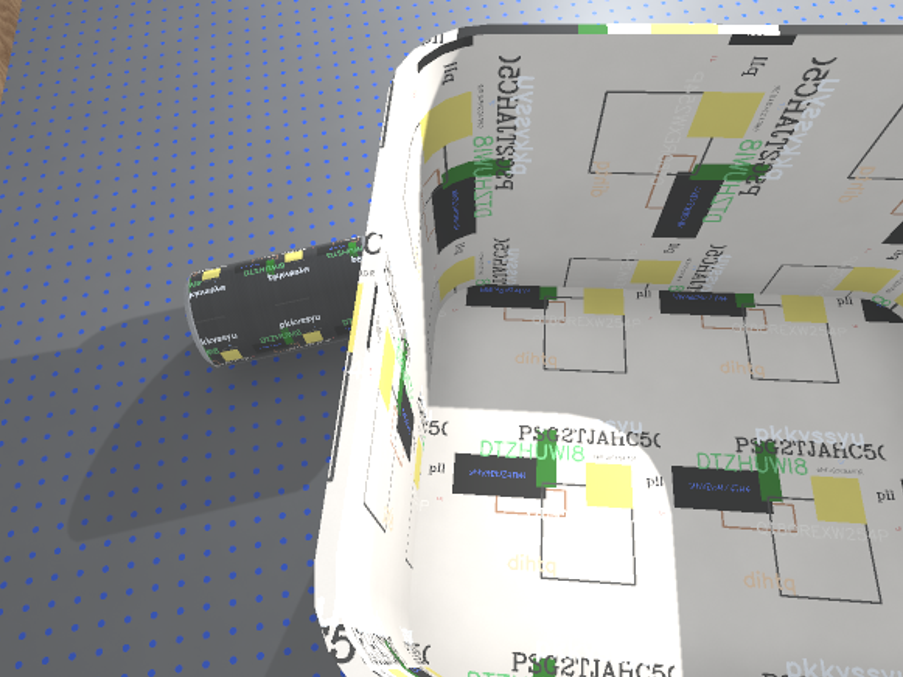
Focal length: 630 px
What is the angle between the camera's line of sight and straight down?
28 deg
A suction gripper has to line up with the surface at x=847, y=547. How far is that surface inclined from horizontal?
0 deg
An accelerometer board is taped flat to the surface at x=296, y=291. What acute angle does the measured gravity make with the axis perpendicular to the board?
23 deg
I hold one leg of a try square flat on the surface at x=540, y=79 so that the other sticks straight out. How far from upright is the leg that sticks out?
90 deg
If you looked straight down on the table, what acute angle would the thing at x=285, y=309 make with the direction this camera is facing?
82 deg
